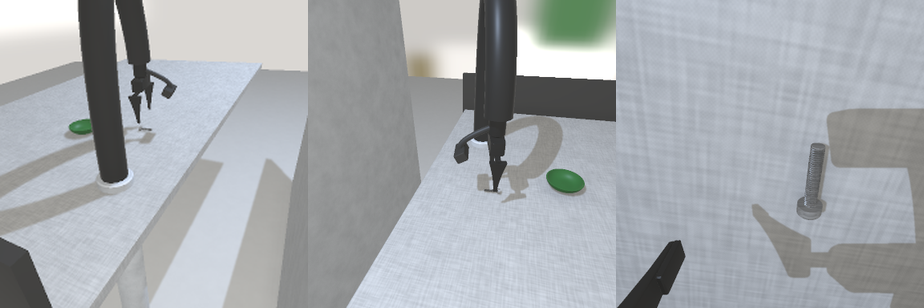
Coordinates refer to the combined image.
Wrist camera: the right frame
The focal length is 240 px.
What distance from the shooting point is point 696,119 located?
13.4 centimetres

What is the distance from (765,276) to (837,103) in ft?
0.465

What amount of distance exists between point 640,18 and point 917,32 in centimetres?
12.3

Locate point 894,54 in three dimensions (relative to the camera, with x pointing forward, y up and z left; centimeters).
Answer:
(11.0, 4.6, -5.8)

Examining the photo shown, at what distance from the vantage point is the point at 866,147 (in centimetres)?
13.2

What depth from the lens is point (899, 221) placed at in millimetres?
152

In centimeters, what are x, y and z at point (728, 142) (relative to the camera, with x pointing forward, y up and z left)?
(13.9, 0.7, 2.2)

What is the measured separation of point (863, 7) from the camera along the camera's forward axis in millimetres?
103

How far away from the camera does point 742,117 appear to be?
13.1cm

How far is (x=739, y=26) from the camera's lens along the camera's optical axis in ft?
0.367

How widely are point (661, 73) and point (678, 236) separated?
11.0 cm

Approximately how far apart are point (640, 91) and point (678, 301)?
0.578 ft

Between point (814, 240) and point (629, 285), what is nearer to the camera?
point (814, 240)

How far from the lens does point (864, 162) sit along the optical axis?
0.136m

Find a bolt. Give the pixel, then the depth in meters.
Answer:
(810, 202), 0.139 meters

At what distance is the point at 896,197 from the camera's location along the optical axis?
5.68 inches
